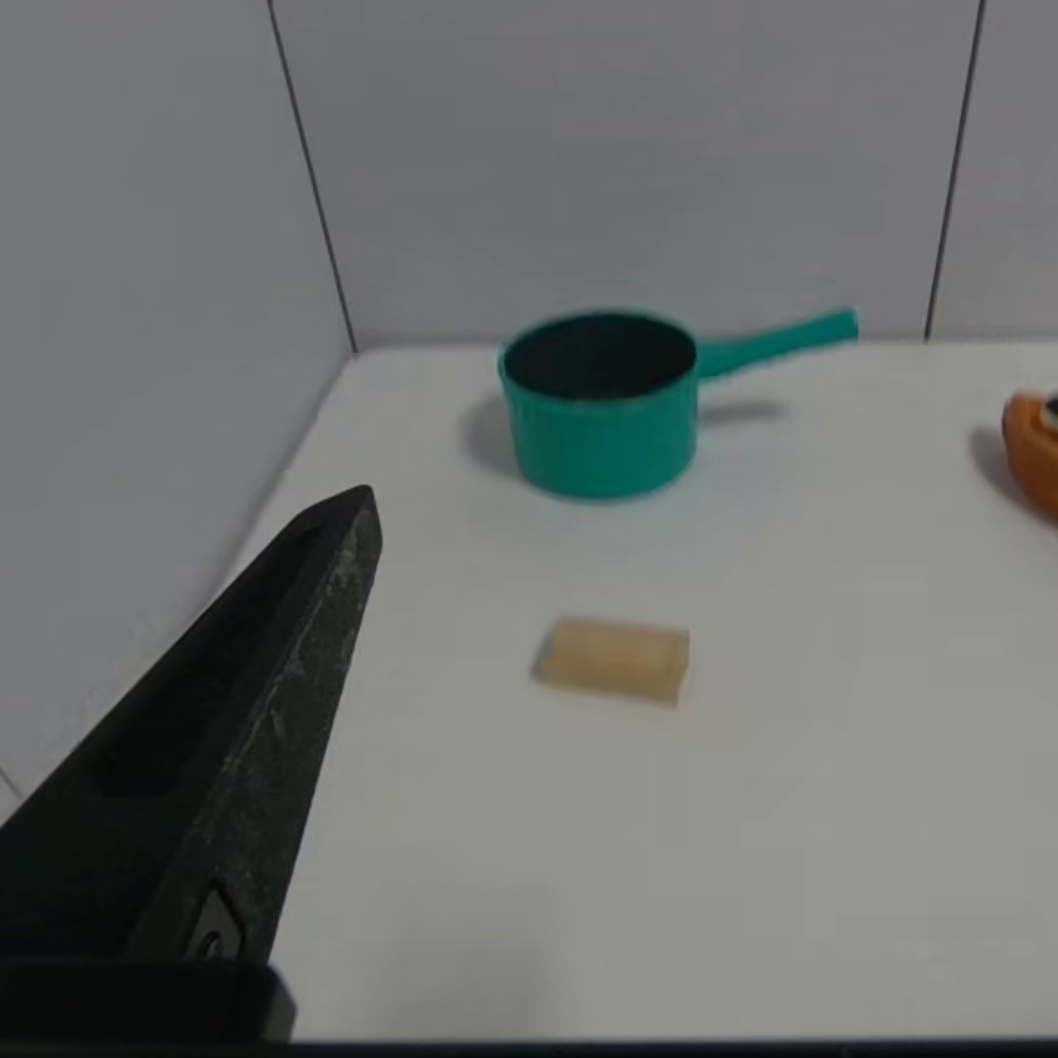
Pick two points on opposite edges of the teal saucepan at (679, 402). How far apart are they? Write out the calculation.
Real span ≈ 8.8 cm
Edges: (678, 327), (680, 474)
Span in pixels = √((680 - 678)² + (474 - 327)²) = 147 px
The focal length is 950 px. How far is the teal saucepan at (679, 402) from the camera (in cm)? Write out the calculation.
Depth = focal length · real span / span in pixels = 950 · 8.8 / 147 = 56.9 cm
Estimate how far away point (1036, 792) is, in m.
0.373
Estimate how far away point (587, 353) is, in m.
0.572
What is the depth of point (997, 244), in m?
0.606
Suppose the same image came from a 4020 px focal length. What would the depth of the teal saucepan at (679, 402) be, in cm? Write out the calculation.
Depth = focal length · real span / span in pixels = 4020 · 8.8 / 147 = 240.7 cm
